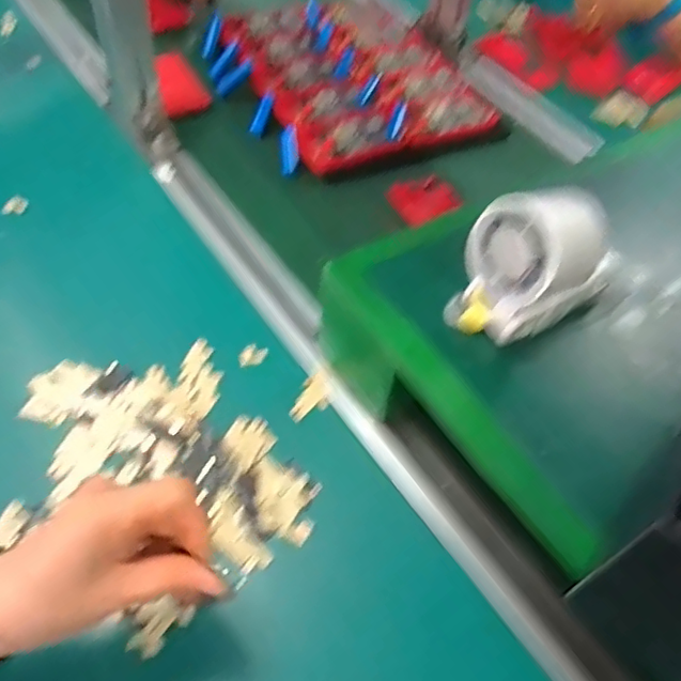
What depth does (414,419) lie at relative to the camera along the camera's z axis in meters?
0.481

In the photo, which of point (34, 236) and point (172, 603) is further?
point (34, 236)

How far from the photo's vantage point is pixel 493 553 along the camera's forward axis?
1.482 ft

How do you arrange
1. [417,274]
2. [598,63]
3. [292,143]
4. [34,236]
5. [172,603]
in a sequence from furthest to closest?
1. [598,63]
2. [34,236]
3. [292,143]
4. [417,274]
5. [172,603]

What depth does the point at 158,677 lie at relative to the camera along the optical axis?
41.2cm

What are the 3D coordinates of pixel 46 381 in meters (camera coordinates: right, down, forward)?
(-0.232, 0.032, 0.495)

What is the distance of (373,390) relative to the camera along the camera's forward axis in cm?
48.4

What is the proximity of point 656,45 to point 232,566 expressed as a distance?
0.842 meters

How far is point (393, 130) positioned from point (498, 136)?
0.129m

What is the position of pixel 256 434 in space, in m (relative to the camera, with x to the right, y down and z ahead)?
(-0.065, 0.073, 0.479)

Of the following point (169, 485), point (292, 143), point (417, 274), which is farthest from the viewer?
point (292, 143)

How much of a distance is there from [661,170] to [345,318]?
32.0 cm

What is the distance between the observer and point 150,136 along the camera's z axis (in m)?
0.654

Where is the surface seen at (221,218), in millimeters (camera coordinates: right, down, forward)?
(-127, -130, 670)

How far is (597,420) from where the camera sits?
44.2 cm

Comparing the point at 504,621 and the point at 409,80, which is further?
the point at 409,80

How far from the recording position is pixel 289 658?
0.430 meters

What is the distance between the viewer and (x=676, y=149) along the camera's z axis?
1.785ft

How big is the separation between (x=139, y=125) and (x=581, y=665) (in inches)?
24.29

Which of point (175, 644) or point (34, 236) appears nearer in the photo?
point (175, 644)

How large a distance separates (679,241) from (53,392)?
21.16 inches

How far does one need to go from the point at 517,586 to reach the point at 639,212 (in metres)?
0.344

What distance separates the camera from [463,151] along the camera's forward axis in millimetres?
715
